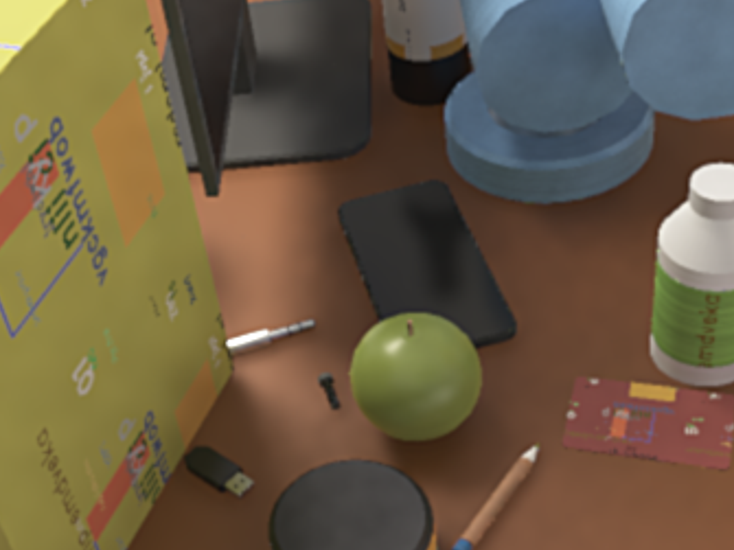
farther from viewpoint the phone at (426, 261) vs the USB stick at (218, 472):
The phone
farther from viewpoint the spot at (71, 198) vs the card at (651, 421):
The card at (651, 421)
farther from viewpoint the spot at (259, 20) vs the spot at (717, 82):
The spot at (259, 20)
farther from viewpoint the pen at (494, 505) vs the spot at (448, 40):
The spot at (448, 40)
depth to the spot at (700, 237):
0.700 meters
